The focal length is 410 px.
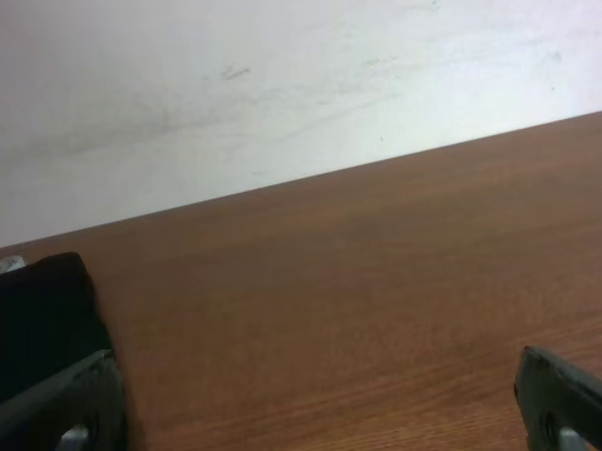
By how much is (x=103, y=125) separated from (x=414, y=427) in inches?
21.75

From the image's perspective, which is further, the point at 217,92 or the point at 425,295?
the point at 217,92

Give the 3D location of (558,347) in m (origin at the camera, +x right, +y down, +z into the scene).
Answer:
(0.182, 0.086, 0.275)

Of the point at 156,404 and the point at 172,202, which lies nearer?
the point at 156,404

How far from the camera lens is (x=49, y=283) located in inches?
20.66

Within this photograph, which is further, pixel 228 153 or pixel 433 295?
pixel 228 153

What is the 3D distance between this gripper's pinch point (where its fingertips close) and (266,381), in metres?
0.236

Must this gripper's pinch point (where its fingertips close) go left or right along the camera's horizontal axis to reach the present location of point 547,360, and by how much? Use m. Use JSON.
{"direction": "right", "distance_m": 0.047}

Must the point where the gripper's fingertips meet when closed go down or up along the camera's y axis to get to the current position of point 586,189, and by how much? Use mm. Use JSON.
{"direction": "up", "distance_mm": 74}

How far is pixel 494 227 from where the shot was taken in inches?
16.32

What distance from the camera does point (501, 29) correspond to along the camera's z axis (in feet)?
1.780

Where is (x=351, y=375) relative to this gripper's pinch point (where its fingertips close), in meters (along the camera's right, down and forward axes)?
(0.034, 0.077, 0.204)

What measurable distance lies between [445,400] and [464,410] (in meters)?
0.013

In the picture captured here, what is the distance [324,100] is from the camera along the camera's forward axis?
1.907 feet

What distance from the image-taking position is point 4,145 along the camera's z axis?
1.952 ft

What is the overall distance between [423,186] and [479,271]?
0.189 meters

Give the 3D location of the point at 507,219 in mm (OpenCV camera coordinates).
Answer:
(220, -6, 420)

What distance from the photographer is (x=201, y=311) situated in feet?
1.341

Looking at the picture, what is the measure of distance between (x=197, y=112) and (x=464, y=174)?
1.239ft

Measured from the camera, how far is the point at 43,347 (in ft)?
1.358

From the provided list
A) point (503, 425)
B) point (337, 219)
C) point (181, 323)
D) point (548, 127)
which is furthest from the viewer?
point (548, 127)

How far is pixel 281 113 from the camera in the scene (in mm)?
588

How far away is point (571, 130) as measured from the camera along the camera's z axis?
0.569 m

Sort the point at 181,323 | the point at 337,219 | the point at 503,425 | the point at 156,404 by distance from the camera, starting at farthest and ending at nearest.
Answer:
the point at 337,219
the point at 181,323
the point at 156,404
the point at 503,425

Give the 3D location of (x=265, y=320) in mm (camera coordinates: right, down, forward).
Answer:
(-32, 87, 375)

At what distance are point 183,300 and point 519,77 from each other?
1.803ft

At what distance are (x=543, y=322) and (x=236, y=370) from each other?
0.242m
